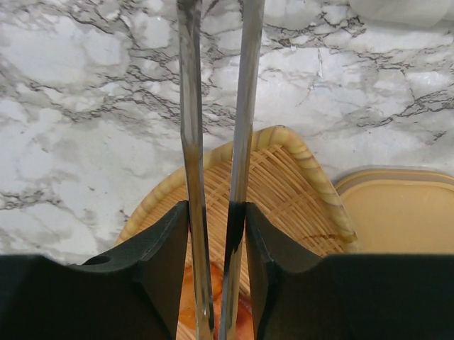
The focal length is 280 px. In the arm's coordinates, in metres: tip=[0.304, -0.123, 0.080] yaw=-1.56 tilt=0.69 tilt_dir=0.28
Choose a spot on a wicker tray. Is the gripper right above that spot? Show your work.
Wicker tray: pixel (291, 188)
Going straight down, the gripper lands at: (232, 188)
Offset right in the image ≈ 0.038 m
Offset up in the image ≈ 0.004 m
Image right, in the arm's axes = (cos(yaw), sin(yaw)) = (cos(-1.56), sin(-1.56)) = (0.011, -1.000)
Image up, in the arm's axes = (-sin(yaw), cos(yaw)) = (1.000, 0.011)
Move = offset right × image right + offset up × image up = 0.038 × (0.011, -1.000) + 0.004 × (1.000, 0.011) = (0.004, -0.038) m
Target = tip + move = (0.304, -0.123) + (0.004, -0.038) = (0.308, -0.161) m
Distance to move = √(0.004² + (-0.038)²) = 0.038 m
Lined up (within 0.02 m)? 0.038 ≥ 0.02, so no
